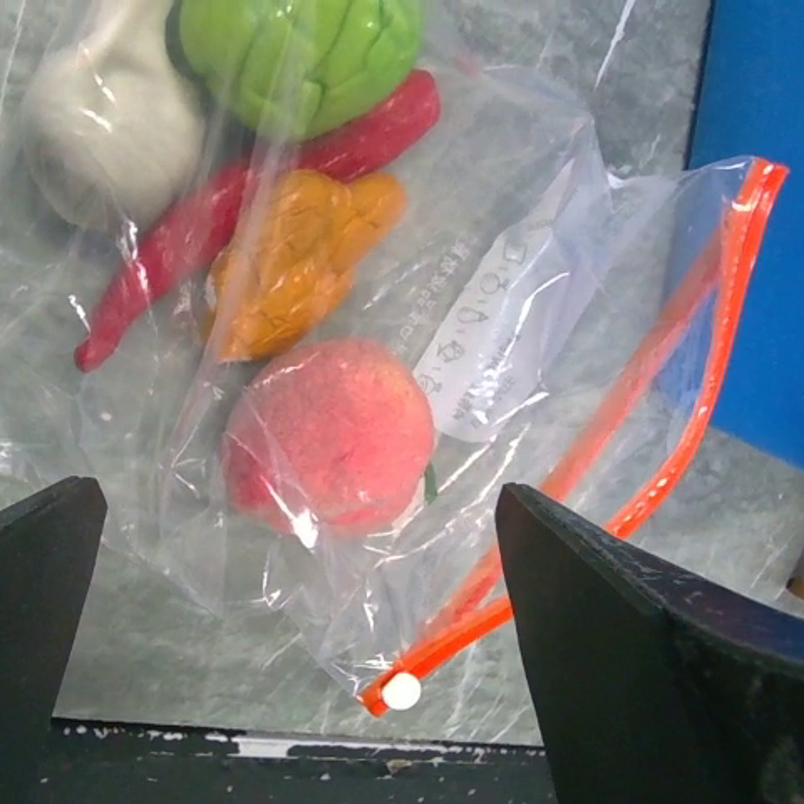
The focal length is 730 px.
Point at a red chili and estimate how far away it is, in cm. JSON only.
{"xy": [193, 233], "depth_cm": 23.2}
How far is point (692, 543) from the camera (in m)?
0.480
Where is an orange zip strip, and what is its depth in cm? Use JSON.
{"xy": [463, 623], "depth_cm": 27.9}
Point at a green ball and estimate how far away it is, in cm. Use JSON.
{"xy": [300, 62], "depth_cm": 19.3}
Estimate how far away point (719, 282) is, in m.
0.243
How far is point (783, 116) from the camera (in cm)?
31.8
